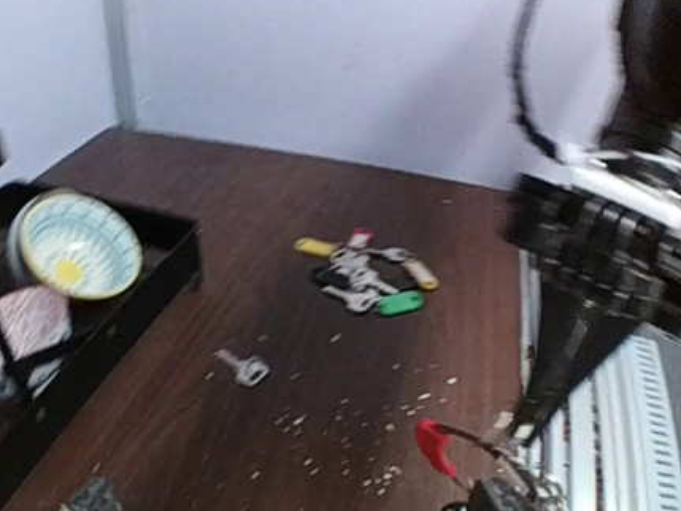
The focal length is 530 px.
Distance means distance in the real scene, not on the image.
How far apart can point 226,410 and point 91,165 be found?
51.2 cm

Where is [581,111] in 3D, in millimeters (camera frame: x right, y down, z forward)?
(354, -204, 705)

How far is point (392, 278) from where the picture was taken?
0.578 metres

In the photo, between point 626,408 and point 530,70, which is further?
point 530,70

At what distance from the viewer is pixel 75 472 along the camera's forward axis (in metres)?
0.354

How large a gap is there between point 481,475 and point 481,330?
6.62 inches

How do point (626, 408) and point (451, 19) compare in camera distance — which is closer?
point (626, 408)

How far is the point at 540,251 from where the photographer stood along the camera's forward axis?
136mm

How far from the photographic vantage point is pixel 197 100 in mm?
877

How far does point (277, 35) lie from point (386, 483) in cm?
66.1

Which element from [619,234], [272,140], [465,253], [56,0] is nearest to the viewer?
[619,234]

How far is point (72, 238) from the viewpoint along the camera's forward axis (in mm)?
496

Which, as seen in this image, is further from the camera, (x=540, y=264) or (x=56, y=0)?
(x=56, y=0)

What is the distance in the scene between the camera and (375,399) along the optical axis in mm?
446

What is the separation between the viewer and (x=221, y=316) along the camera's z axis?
1.687 feet

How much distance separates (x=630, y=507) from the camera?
14.12 inches

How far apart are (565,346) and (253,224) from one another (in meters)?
0.498

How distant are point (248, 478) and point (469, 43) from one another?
624 millimetres

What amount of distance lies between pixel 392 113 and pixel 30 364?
2.066 ft

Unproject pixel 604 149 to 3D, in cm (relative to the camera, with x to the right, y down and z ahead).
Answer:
(11.4, -4.4, 20.8)

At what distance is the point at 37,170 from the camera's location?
726 mm

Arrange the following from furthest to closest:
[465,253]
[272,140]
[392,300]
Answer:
[272,140]
[465,253]
[392,300]

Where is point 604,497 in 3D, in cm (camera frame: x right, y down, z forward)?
(21.5, 19.5, 36.8)
